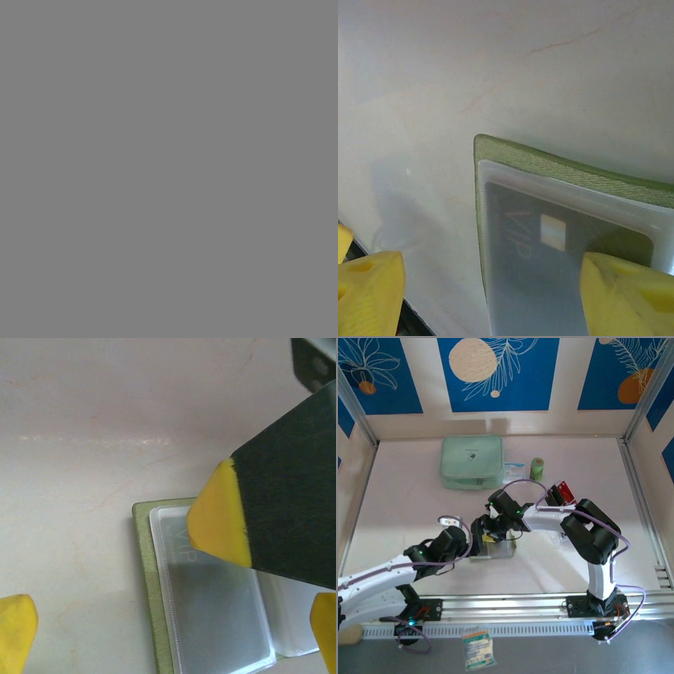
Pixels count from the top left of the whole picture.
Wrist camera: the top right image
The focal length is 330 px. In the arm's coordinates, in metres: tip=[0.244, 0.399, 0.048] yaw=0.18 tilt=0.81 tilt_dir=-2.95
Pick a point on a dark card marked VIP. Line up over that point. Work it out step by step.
Dark card marked VIP: pixel (552, 242)
Spot straight below the gripper: (543, 230)
Gap right in the image ~ 0.005 m
Gap up in the image ~ -0.002 m
Image right, in the arm's axes = (cos(yaw), sin(yaw)) = (cos(0.18), sin(0.18)) = (0.984, 0.179)
Image up, in the arm's axes = (-sin(yaw), cos(yaw)) = (-0.179, 0.984)
Move = gap right * image right + gap up * image up = 0.005 * (0.984, 0.179) + (-0.002) * (-0.179, 0.984) = (0.005, -0.001) m
Target = tip + move = (0.244, 0.399) + (0.005, -0.001) = (0.249, 0.398) m
Distance to move = sqrt(0.005**2 + (-0.001)**2) = 0.005 m
Lined up before moving (within 0.02 m)? 0.005 < 0.02, so yes
